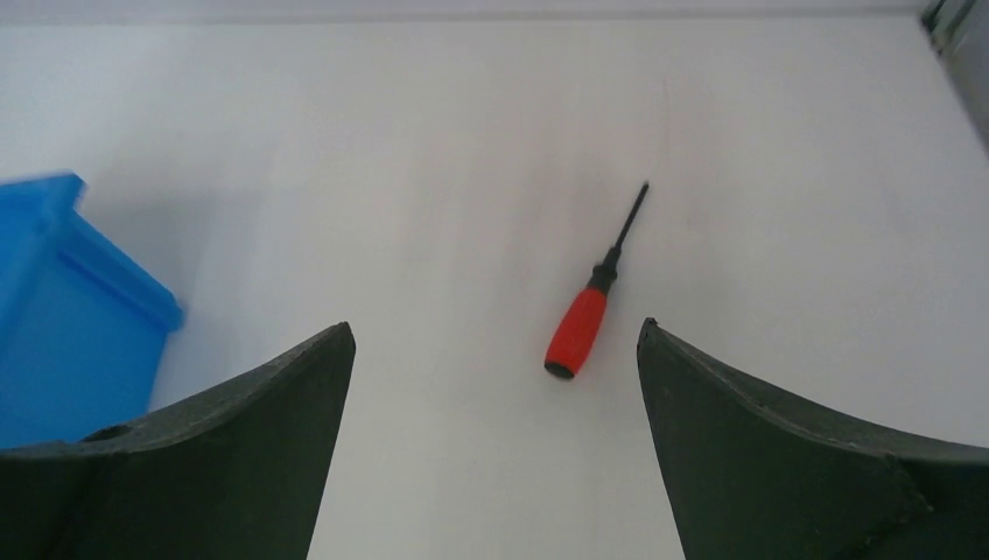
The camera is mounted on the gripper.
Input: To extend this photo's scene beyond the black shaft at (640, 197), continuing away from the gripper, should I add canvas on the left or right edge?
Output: Right
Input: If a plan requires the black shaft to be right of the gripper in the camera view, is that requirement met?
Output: Yes
